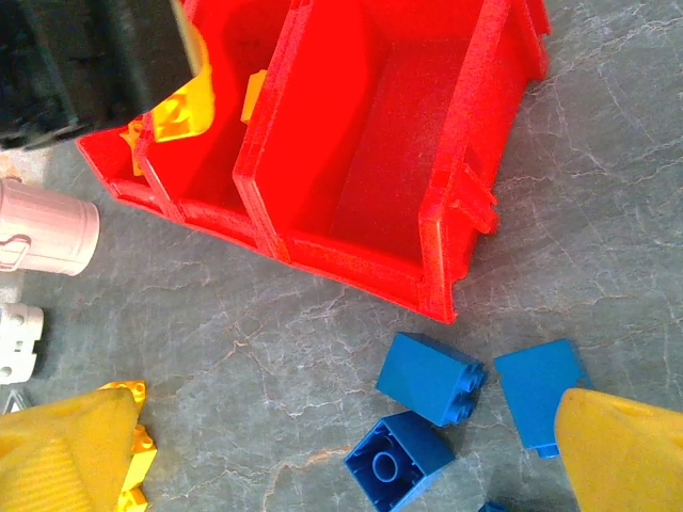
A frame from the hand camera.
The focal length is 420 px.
Q1. Relative to the blue brick at 428,376, is the gripper on the left side?
A1. yes

Q2. To land on the blue brick at 428,376, should the blue lego at 401,456 move up or down on screen?
A2. up

Q3. Which direction should the gripper move sideways to line up with the blue lego at 401,456?
A3. right

